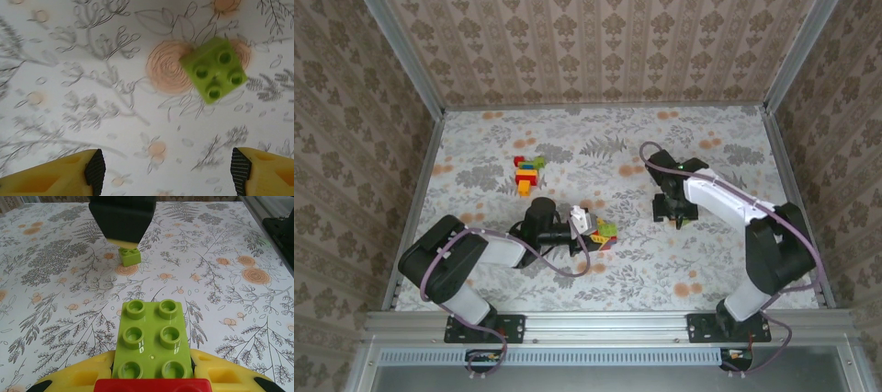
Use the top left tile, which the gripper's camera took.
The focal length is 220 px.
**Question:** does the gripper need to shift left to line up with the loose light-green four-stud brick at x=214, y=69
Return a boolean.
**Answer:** false

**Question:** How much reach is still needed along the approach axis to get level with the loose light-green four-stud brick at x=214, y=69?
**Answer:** about 5.2 centimeters

